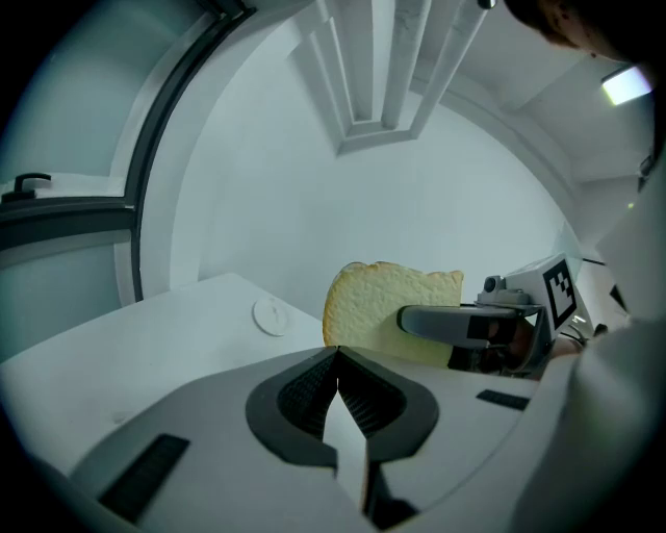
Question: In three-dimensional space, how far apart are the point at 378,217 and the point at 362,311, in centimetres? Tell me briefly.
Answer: Best guess: 110.0 cm.

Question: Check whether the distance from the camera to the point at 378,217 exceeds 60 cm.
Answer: Yes.

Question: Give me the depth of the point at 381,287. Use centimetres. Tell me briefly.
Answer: The depth is 14.2 cm.

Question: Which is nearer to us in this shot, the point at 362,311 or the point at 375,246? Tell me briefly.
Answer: Looks like the point at 362,311.

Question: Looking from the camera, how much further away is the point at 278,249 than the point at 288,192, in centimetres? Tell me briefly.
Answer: Around 17.5 cm deeper.

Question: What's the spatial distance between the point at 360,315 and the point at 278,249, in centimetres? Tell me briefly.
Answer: Straight line: 90.1 cm.

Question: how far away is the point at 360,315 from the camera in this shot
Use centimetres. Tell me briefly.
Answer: That's 14.2 cm.

